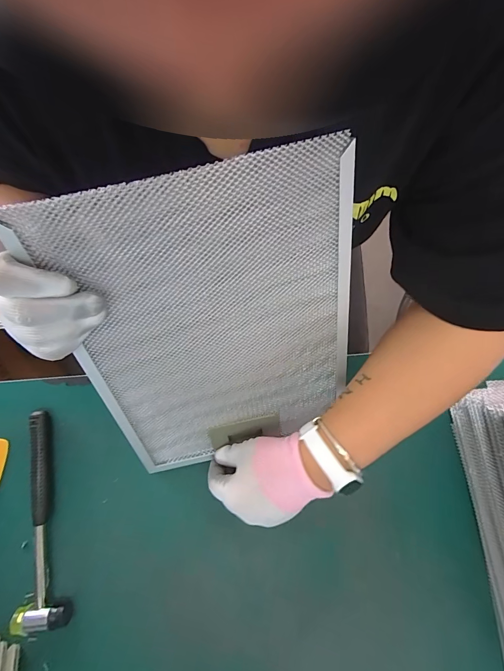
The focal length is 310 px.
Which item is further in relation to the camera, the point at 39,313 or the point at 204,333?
the point at 204,333

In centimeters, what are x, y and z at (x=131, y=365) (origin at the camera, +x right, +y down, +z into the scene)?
(-11.8, 2.8, 30.1)

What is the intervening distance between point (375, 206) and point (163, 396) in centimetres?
27.8

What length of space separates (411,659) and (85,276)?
549 mm

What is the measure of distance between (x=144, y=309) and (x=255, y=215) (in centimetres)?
12.1

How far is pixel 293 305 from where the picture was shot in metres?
0.30

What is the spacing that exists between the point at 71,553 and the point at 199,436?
216 millimetres

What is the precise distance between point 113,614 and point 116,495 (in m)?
0.13

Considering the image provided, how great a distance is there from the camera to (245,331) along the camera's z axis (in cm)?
30.6

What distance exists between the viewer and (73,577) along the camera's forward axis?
1.307 feet

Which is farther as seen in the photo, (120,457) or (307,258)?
(120,457)

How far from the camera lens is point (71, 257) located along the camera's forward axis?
218mm

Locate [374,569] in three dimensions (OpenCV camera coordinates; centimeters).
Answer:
(14.6, 28.2, 42.0)

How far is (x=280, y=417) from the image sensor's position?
39.9 cm

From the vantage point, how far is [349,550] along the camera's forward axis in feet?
1.38

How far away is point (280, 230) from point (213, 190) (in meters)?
0.06

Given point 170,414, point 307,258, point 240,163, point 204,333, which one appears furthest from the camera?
point 170,414

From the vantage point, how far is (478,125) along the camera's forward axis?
192 mm

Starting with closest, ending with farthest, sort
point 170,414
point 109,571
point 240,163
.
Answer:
point 240,163 < point 170,414 < point 109,571

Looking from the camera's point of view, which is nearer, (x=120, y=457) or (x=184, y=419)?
(x=184, y=419)

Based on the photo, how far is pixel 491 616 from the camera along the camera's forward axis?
417 millimetres

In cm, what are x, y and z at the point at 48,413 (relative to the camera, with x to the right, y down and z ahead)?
(-27.1, 10.2, 41.1)

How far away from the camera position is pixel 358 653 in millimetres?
412
